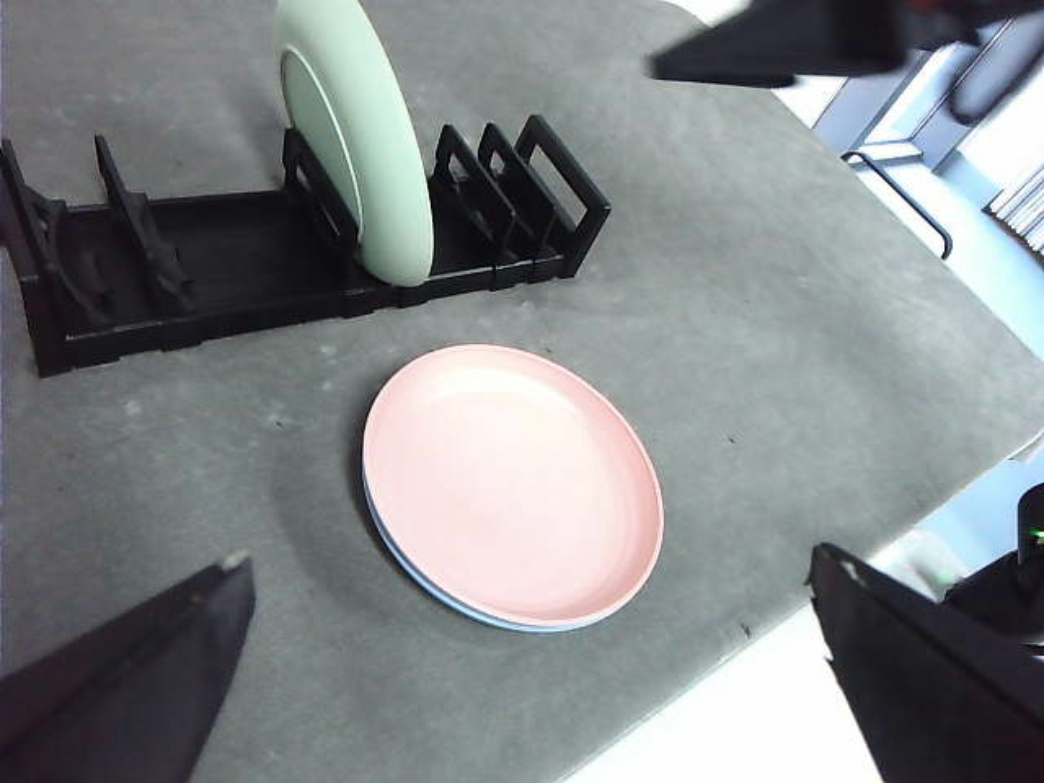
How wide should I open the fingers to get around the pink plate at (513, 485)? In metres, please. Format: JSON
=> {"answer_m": 0.200}
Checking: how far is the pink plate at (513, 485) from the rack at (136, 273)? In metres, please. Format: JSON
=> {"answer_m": 0.277}
